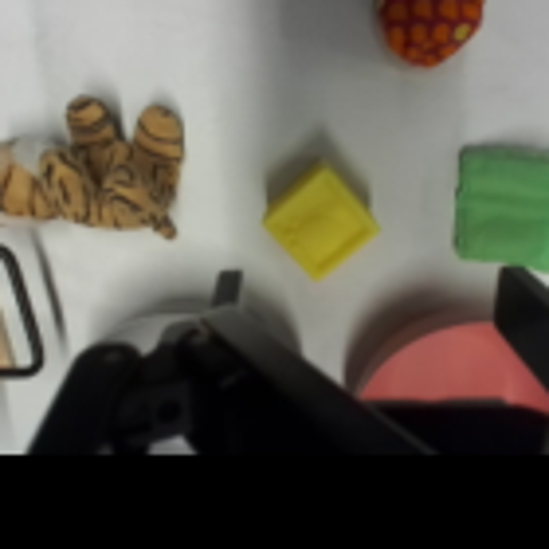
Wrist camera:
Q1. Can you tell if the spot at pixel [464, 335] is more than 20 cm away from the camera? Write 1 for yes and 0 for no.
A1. 1

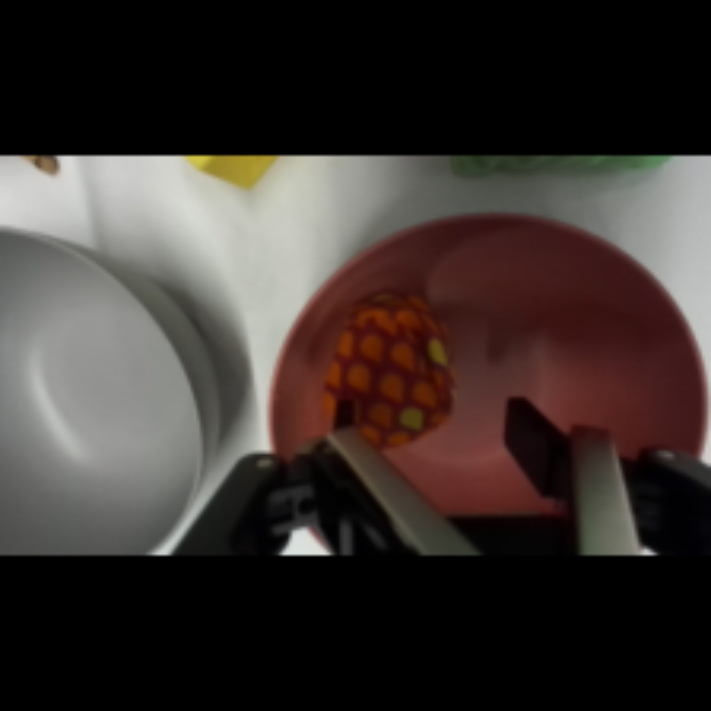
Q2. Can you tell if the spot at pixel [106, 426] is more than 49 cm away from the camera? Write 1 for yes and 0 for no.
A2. 0

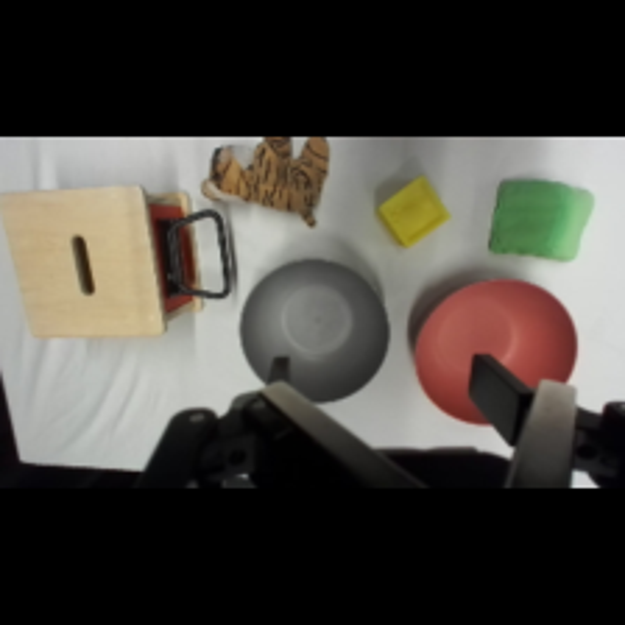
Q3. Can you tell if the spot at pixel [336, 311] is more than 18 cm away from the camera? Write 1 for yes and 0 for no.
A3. 1

